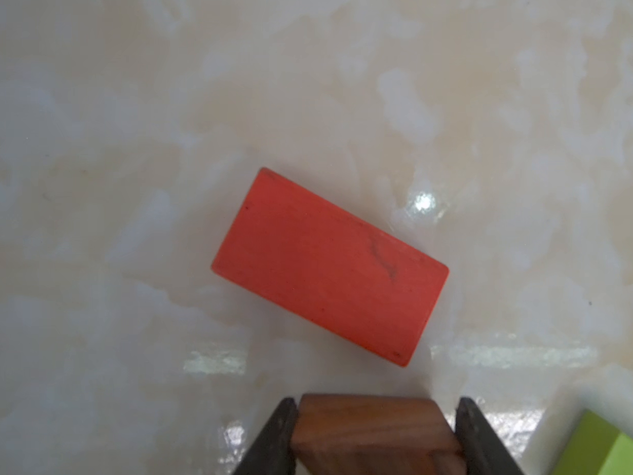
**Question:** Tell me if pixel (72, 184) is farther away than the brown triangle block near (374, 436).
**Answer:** yes

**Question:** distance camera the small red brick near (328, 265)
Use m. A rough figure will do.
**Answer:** 0.10

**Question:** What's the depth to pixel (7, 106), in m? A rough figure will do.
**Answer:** 0.12

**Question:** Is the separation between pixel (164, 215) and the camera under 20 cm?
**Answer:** yes

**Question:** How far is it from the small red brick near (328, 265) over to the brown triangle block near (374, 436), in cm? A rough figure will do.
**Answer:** 4

